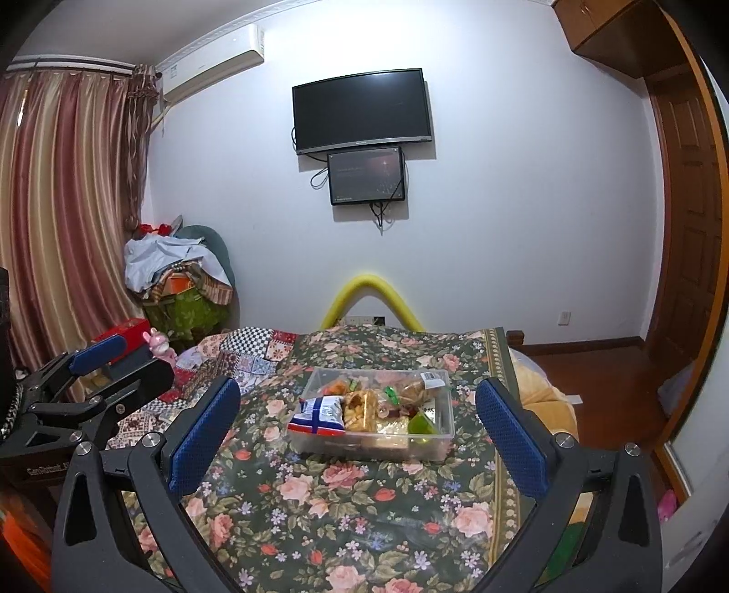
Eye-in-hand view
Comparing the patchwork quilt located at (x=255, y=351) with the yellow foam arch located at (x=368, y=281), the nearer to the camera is the patchwork quilt.
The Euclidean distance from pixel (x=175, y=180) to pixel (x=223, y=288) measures 0.953 m.
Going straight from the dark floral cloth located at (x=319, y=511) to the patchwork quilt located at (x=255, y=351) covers 0.823 m.
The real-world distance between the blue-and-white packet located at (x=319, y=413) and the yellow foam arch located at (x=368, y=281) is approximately 1.209 m.
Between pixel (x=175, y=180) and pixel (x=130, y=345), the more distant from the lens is pixel (x=175, y=180).
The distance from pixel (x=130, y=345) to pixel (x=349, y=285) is 1.168 m.
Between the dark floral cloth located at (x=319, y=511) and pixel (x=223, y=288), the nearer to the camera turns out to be the dark floral cloth located at (x=319, y=511).
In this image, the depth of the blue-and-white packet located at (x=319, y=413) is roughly 0.381 m.
